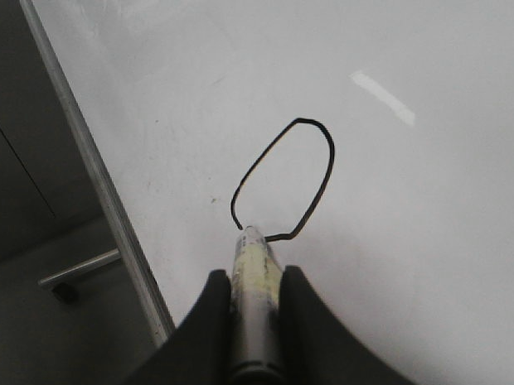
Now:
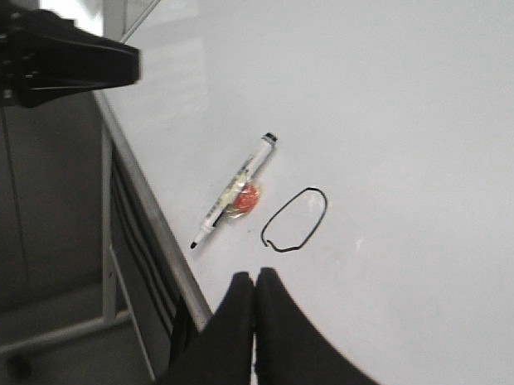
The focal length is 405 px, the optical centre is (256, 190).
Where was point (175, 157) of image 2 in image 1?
[110, 77]
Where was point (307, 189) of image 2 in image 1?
[297, 121]
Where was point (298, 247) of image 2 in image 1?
[289, 233]
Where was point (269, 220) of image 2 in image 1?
[241, 181]
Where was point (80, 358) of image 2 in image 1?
[122, 280]
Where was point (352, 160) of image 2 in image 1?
[380, 54]
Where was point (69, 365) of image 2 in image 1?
[113, 288]
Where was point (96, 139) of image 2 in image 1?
hidden
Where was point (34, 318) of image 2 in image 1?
[70, 247]
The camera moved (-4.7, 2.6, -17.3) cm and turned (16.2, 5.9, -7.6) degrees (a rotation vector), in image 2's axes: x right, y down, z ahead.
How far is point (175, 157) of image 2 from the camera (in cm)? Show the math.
In image 1: (110, 77)
Lens distortion: small
Without the rotation = (110, 77) rotated by (-16.2, -5.9, 7.6) degrees = (77, 171)
Parallax in x = 77 - 175 = -98 px
Pixels from centre = 77 - 256 = -179 px
Depth = (focal length × move right - pixels from centre × move ahead) / parallax = (405 × (-4.7) - (-179) × (-17.3)) / (-98) = (-1903.5 - 3096.7) / (-98) = -5000.2 / (-98) = 51.0 cm
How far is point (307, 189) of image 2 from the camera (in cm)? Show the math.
In image 1: (297, 121)
Lens distortion: small
Without the rotation = (297, 121) rotated by (-16.2, -5.9, 7.6) degrees = (256, 239)
Parallax in x = 256 - 307 = -51 px
Pixels from centre = 256 - 256 = 0 px
Depth = (focal length × move right - pixels from centre × move ahead) / parallax = (405 × (-4.7) - 0 × (-17.3)) / (-51) = (-1903.5 - 0) / (-51) = -1903.5 / (-51) = 37.3 cm
